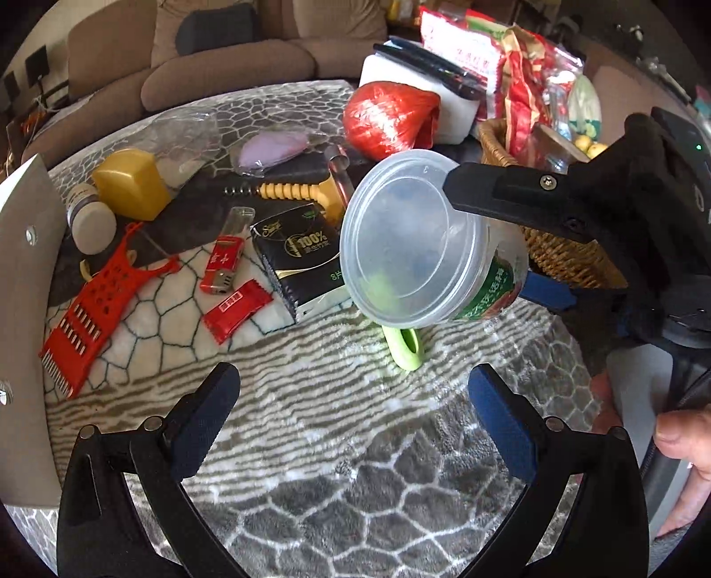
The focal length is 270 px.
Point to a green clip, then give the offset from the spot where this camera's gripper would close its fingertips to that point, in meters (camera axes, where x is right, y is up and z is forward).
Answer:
(404, 347), offset (0.031, -0.002, 0.029)

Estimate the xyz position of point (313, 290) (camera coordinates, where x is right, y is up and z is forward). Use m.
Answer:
(-0.023, -0.002, 0.156)

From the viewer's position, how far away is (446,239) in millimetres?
104

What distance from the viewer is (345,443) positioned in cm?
13.4

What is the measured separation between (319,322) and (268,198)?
12.6 centimetres

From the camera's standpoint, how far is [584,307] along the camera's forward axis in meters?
0.119

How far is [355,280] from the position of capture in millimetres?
144

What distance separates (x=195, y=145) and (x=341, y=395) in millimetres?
256

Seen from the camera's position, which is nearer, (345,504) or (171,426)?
(171,426)

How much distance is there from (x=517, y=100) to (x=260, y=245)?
33.3cm

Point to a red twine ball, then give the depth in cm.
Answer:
(391, 120), 22.1 cm

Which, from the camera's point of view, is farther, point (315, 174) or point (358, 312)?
point (315, 174)

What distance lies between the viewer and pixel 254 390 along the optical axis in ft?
0.470

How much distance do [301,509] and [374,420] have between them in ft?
0.223

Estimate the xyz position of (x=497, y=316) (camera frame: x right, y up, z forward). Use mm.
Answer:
(111, -23, 192)

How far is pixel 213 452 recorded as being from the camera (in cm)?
11.8

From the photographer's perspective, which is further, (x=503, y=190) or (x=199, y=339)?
(x=199, y=339)

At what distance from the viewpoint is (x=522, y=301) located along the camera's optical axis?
20.4 cm

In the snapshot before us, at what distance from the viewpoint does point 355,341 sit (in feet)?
0.551
